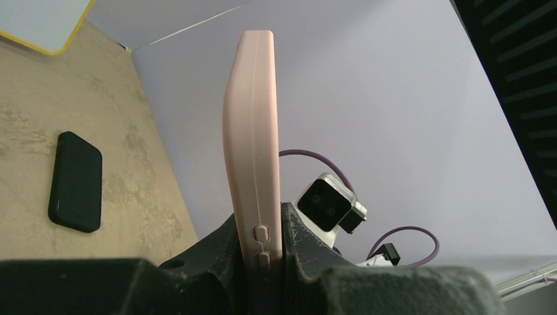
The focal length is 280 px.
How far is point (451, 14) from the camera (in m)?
0.80
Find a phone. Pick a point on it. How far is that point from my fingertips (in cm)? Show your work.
Where the fingertips would meet: at (267, 208), depth ≈ 14.8 cm
Phone: at (76, 190), depth ≈ 39.5 cm
Ahead = object depth - fingertip depth = 39.5 - 14.8 = 24.7 cm
Right of the fingertips ≈ -28.4 cm
Down from the fingertips ≈ 1.8 cm
Straight-line distance = √(ahead² + right² + down²) = √(24.7² + (-28.4)² + 1.8²) = 37.7 cm
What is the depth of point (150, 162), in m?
0.67
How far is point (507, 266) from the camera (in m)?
0.76
